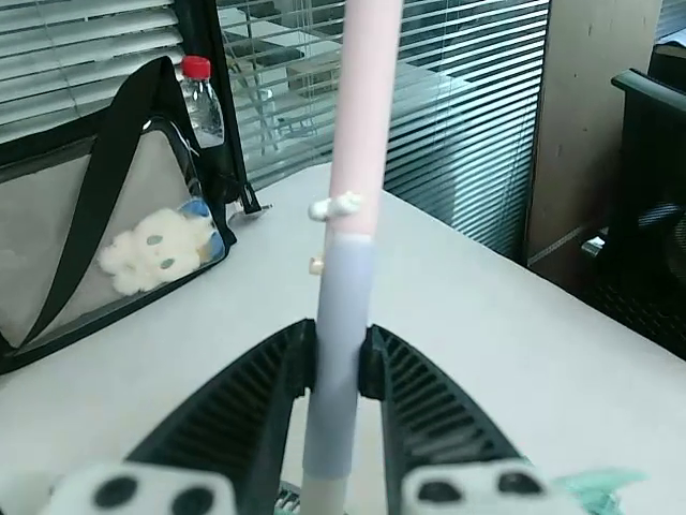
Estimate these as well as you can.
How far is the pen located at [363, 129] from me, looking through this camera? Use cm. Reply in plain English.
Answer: 12.5 cm, roughly.
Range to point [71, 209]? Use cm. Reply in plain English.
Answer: About 50.5 cm.
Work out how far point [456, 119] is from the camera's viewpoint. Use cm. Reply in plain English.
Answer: That's 106.4 cm.
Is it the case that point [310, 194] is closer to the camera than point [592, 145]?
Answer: yes
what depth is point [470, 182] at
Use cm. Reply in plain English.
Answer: Looks like 118.2 cm.
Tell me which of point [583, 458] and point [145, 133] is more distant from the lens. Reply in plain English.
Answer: The more distant is point [145, 133].
